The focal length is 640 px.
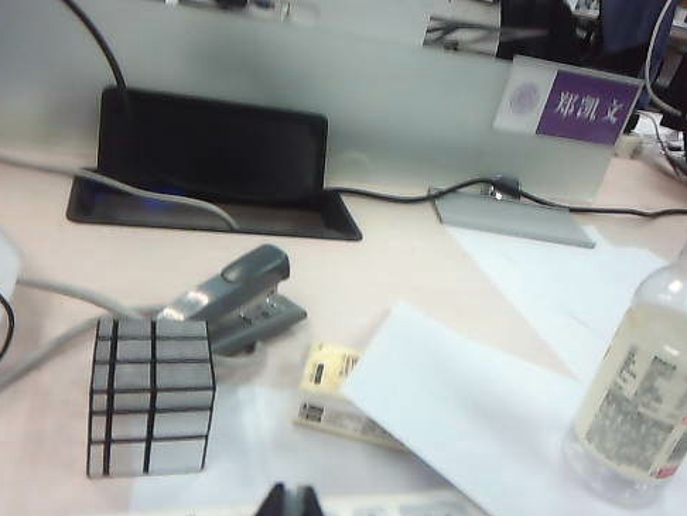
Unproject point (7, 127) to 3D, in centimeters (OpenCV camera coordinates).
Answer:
(-32.5, -12.6, 62.8)

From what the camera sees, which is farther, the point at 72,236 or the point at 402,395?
the point at 72,236

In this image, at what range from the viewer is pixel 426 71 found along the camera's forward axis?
2.303 feet

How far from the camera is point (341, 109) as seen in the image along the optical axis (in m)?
0.70

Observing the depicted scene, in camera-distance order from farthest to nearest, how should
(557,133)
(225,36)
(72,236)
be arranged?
1. (557,133)
2. (225,36)
3. (72,236)

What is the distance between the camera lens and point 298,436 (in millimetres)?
382

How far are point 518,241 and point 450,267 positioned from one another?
0.13m

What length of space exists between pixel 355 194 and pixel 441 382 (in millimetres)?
334

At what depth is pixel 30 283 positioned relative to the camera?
0.40 meters

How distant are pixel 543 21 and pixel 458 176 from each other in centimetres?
184.9

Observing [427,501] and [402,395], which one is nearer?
[427,501]

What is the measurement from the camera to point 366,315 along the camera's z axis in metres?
0.51

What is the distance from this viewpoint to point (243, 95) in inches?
26.36

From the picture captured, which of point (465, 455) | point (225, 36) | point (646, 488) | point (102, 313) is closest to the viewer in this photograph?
point (465, 455)

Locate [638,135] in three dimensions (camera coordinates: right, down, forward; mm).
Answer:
(524, -219, 1131)

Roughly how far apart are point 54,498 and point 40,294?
0.17 meters

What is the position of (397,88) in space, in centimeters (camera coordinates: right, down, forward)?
(6.0, -18.8, 70.5)

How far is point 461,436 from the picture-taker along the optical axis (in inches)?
14.29

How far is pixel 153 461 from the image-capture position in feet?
1.09

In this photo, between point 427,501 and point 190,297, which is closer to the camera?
point 427,501

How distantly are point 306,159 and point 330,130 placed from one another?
0.179ft

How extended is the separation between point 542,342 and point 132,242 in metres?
0.35

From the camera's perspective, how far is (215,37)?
0.63 metres
